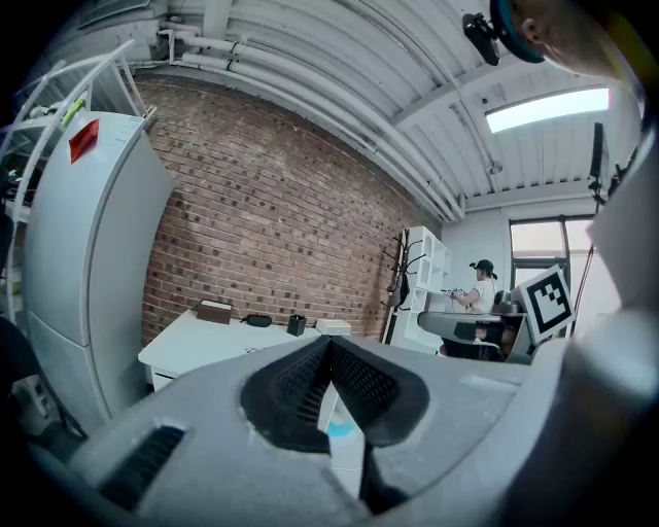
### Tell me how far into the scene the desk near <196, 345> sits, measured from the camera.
Depth: 48.8cm.

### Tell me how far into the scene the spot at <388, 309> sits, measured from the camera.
Depth: 170.9cm.

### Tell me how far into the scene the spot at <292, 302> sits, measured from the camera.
Depth: 113.0cm.

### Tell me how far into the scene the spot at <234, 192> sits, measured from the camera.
Depth: 90.4cm.

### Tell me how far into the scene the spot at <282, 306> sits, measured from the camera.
Depth: 108.9cm.

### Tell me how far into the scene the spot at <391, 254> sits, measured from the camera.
Depth: 171.8cm.

